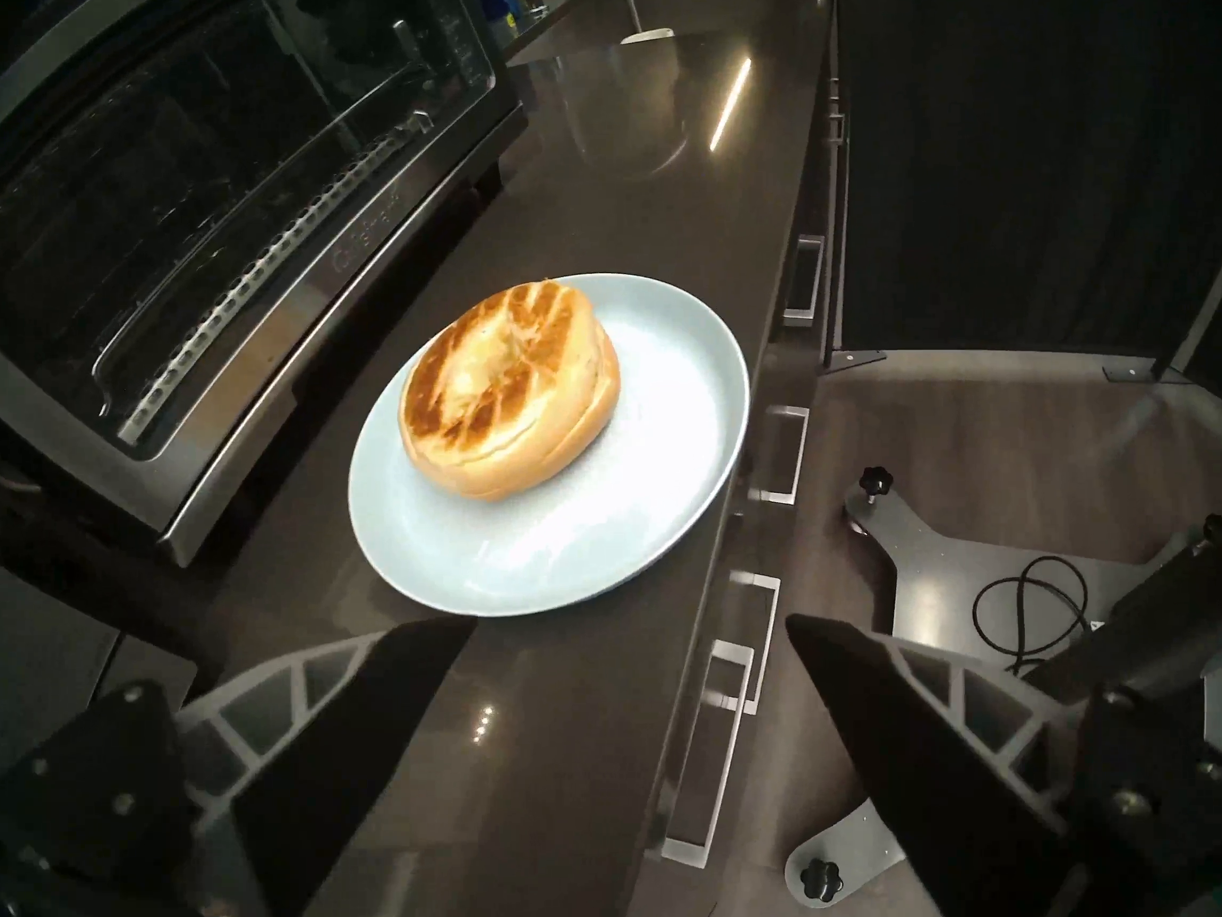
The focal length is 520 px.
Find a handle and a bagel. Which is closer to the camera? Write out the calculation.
Handle: pixel (819, 244), depth ≈ 43.8 cm
Bagel: pixel (510, 391), depth ≈ 20.1 cm
Compare the depths: 20.1 < 43.8
Closer: bagel
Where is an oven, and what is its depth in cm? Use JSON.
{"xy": [197, 152], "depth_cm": 19.0}
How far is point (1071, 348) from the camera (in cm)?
107.2
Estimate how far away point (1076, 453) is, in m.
1.002
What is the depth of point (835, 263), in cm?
105.4
